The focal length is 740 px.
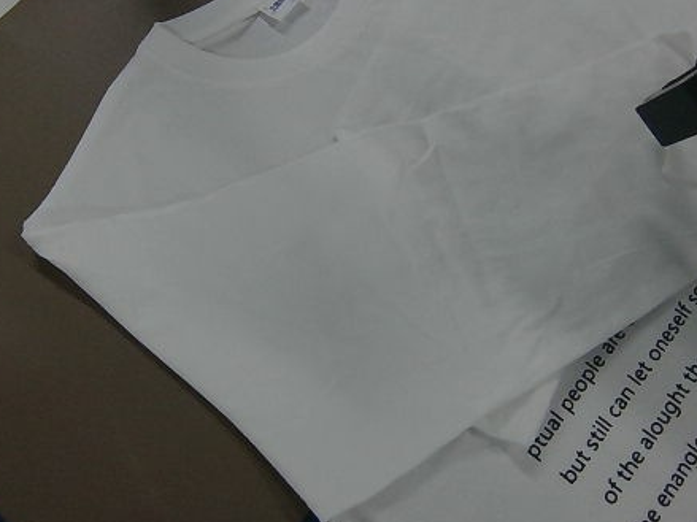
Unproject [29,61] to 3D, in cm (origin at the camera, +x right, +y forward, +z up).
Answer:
(-23.0, 52.6, 14.4)

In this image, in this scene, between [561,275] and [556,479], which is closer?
[556,479]

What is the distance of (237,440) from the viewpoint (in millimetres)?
420

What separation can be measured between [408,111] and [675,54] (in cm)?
18.5

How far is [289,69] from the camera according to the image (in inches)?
20.35

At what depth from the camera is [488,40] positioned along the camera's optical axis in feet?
1.708

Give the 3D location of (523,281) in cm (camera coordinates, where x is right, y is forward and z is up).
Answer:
(10.5, 44.8, -1.2)

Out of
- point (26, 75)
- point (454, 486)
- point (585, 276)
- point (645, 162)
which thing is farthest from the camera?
point (26, 75)

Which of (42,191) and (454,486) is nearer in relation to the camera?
(454,486)

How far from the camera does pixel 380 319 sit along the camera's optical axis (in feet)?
1.455

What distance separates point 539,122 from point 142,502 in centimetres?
34.0

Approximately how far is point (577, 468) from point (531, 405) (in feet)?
0.135

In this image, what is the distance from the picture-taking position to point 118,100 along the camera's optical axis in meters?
0.510

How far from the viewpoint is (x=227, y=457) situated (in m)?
0.416

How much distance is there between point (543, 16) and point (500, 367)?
0.260m

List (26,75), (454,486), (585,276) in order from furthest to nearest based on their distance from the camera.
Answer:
(26,75), (585,276), (454,486)

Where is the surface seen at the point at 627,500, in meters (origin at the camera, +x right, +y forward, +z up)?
(0.150, 0.401, -0.129)

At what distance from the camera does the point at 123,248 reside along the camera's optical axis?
1.529ft

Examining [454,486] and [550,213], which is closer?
[454,486]

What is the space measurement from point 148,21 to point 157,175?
0.429ft

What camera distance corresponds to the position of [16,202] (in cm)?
48.2

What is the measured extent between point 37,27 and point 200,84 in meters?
0.136

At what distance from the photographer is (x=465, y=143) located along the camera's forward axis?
19.17 inches
